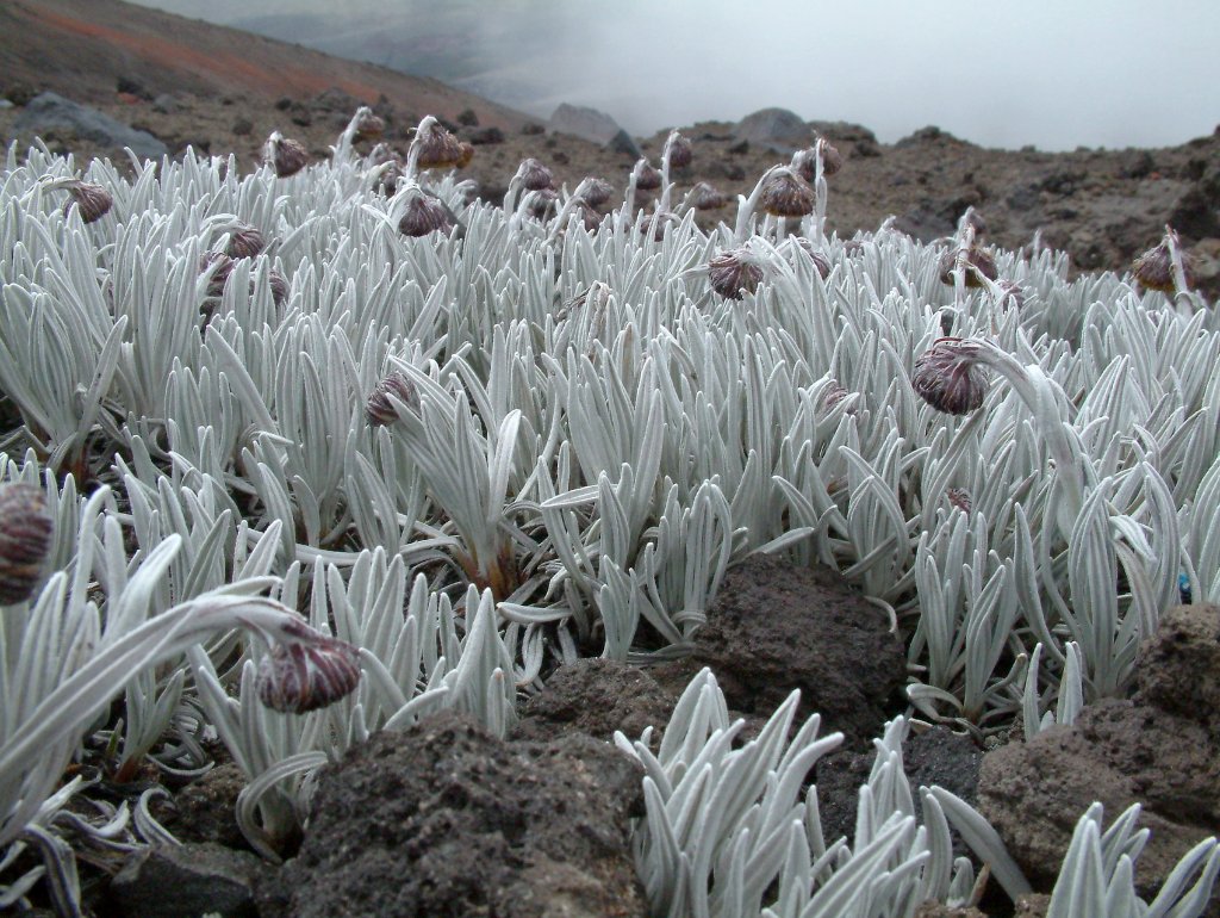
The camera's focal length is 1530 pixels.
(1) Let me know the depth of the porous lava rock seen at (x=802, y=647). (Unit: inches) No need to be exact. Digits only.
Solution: 23
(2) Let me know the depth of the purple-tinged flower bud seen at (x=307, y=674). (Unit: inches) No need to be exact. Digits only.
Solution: 17
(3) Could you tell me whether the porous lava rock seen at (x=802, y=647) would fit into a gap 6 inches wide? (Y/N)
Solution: Y
